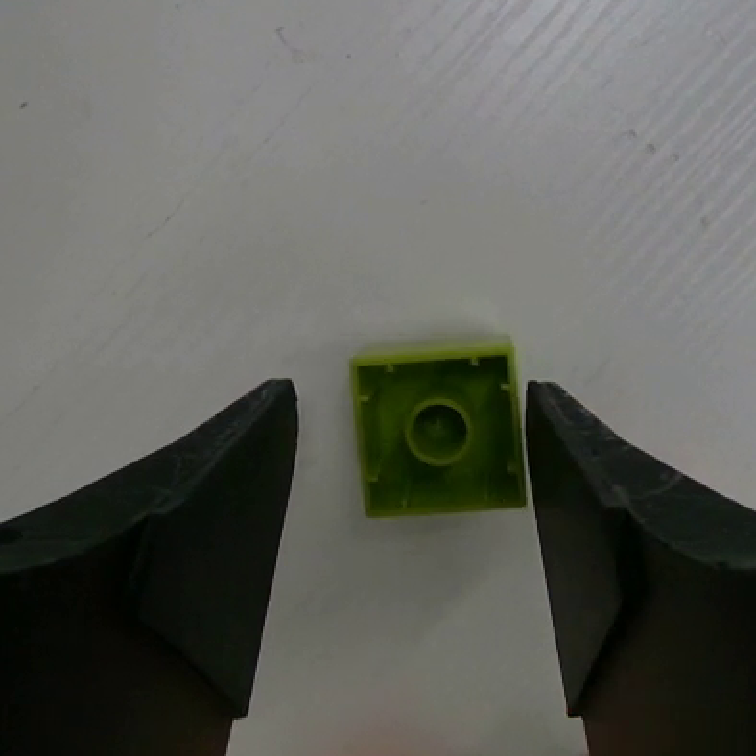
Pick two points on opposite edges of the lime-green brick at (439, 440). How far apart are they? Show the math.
True size: about 3.3 cm
Edges: (431, 346), (445, 510)
Apparent size = sqrt((445 - 431)^2 + (510 - 346)^2) = 165 px
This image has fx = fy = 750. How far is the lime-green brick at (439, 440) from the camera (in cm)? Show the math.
Distance from the camera = focal length * true size / apparent size = 750 * 3.3 / 165 = 15.0 cm
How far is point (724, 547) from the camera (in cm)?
6.8
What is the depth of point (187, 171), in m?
0.165
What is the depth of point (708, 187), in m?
0.158
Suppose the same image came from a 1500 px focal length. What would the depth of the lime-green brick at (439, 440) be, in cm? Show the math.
Distance from the camera = focal length * true size / apparent size = 1500 * 3.3 / 165 = 30.0 cm
